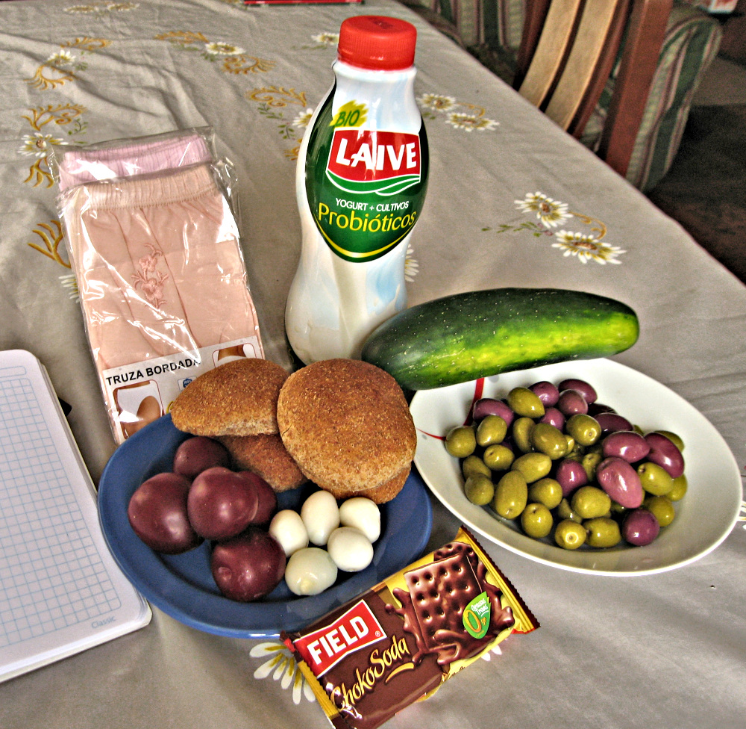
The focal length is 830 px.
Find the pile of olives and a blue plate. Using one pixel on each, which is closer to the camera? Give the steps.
Pile of olives: at (568, 466), depth ≈ 51.7 cm
Blue plate: at (192, 568), depth ≈ 46.4 cm
Depths: 46.4 < 51.7
Closer: blue plate
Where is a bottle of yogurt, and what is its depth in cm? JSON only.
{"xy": [356, 192], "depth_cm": 51.9}
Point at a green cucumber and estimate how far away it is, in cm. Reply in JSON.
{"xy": [498, 335], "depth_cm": 55.9}
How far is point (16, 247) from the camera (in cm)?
71.3
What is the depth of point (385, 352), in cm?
55.9
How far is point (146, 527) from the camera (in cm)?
45.6
